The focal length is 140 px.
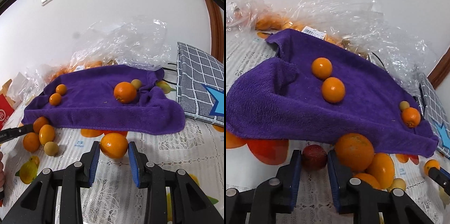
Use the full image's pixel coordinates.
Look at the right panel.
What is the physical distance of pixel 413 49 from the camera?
0.32 m

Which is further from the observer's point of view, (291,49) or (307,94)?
(291,49)

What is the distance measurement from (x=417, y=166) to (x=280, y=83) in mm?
263

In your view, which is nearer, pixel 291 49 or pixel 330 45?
pixel 291 49

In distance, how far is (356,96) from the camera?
245 millimetres

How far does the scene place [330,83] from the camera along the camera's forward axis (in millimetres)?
182

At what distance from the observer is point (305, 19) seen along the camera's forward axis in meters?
0.31

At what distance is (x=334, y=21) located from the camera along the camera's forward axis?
13.63 inches

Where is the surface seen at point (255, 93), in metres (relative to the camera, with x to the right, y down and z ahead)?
(-0.066, -0.016, 0.103)

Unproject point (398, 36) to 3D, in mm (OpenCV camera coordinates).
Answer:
(180, -211, 343)

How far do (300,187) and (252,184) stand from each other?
0.134 ft

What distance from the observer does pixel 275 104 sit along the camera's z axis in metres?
0.11

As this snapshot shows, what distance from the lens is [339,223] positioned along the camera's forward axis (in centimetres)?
9.9

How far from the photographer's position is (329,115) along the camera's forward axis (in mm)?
131

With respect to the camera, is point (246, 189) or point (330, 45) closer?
point (246, 189)

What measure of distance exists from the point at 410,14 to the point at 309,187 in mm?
619

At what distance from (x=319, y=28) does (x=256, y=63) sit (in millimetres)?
222

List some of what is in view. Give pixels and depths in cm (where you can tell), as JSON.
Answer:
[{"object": "orange", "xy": [411, 117], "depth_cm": 26.2}, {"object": "purple towel", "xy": [293, 100], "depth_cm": 11.4}, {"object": "dark red fruit", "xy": [314, 157], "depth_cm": 11.1}, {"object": "small yellow-green fruit", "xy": [404, 104]}]
